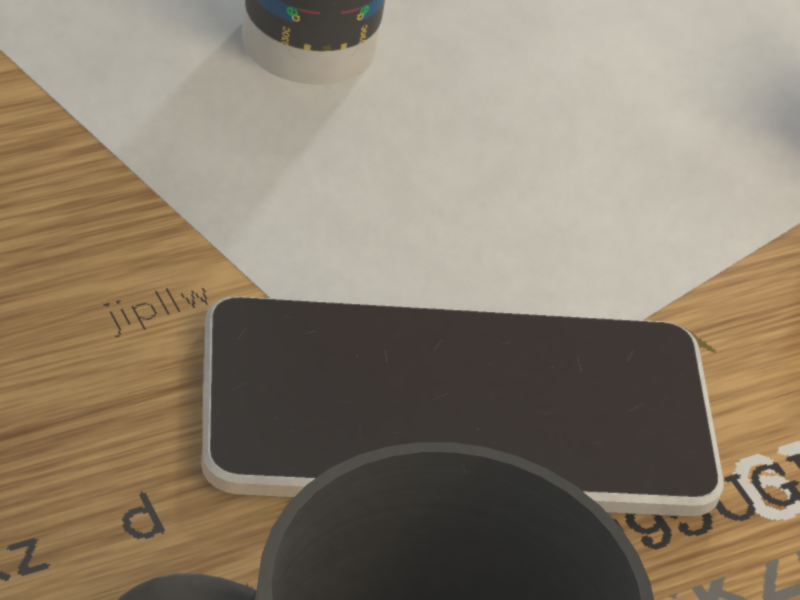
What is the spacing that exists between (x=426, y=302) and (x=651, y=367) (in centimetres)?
7.4

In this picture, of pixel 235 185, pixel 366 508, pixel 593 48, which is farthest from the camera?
pixel 593 48

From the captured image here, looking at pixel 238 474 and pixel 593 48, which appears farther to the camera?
pixel 593 48

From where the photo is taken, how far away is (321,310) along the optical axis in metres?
0.702

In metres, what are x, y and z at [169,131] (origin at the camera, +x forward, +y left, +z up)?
(0.762, 0.077, 0.056)

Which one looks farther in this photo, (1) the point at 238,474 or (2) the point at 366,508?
(1) the point at 238,474

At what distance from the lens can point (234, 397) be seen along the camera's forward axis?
0.673 meters

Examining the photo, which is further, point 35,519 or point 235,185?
point 235,185

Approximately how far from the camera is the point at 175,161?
75.2cm

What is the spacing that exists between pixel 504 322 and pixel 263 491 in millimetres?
101

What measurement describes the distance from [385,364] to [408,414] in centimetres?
2.1

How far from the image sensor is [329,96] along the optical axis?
78.5cm

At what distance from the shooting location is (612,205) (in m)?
0.765

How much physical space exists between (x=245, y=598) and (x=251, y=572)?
0.416 feet

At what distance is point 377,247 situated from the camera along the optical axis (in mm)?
736

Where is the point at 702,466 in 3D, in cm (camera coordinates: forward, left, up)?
(67.8, -9.0, -4.9)

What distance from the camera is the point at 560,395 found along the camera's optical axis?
2.265 ft

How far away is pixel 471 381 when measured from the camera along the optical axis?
2.263ft

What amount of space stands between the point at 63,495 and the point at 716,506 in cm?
19.2

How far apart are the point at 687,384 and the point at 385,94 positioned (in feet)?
0.530

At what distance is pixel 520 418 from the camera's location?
68.2cm

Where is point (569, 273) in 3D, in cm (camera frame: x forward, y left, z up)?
(74.0, -5.5, 0.9)

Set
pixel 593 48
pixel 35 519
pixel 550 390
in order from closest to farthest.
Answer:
pixel 35 519, pixel 550 390, pixel 593 48
